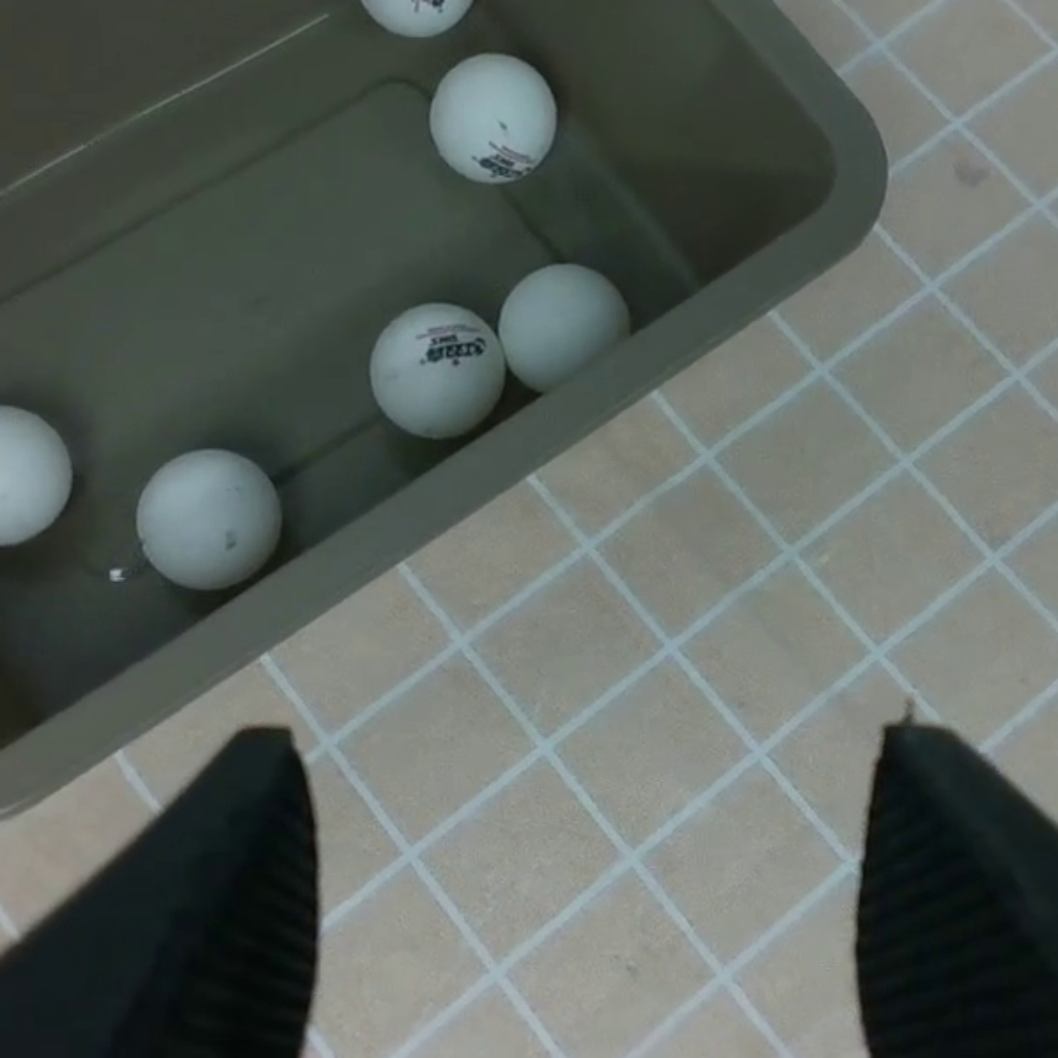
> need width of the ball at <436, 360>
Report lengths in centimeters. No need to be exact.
roughly 4 centimeters
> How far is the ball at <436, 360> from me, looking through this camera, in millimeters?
roughly 457 millimeters
